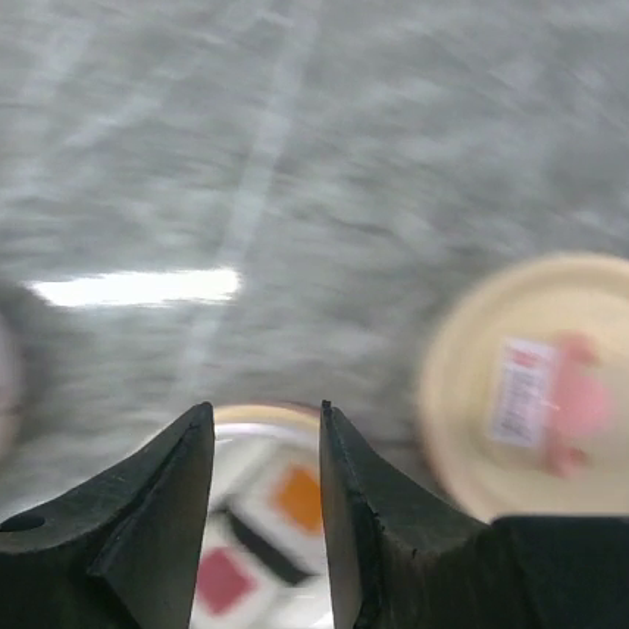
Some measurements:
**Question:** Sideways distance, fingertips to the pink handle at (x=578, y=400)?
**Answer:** Right 4.6 inches.

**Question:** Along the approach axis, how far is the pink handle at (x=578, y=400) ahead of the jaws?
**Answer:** 1.8 inches.

